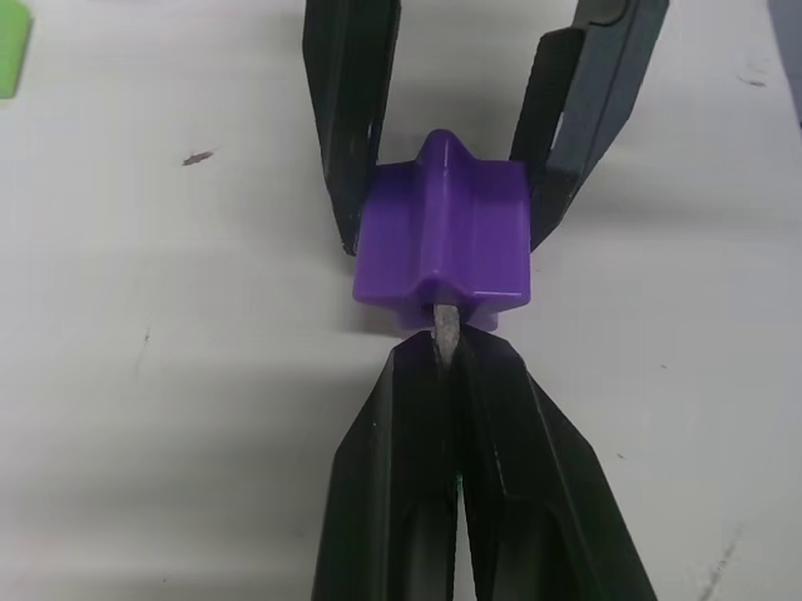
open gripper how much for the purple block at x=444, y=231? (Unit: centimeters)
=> 3.1
